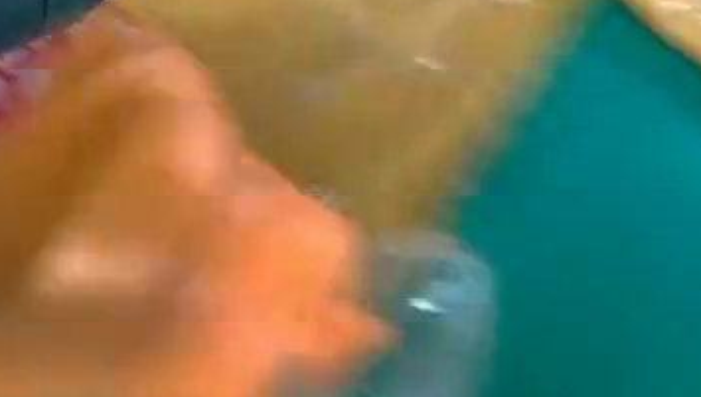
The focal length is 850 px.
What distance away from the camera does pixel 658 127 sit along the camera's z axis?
21.9cm

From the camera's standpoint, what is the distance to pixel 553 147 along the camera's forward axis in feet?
0.693

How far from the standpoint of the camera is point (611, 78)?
220 mm

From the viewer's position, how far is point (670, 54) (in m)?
0.227

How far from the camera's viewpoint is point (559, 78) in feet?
0.711

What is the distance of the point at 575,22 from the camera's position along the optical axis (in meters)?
0.222

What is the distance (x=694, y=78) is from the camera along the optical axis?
8.89 inches

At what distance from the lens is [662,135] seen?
8.60 inches

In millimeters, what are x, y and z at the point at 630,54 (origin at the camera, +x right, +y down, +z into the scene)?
(73, -38, 224)

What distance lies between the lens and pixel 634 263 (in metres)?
0.205
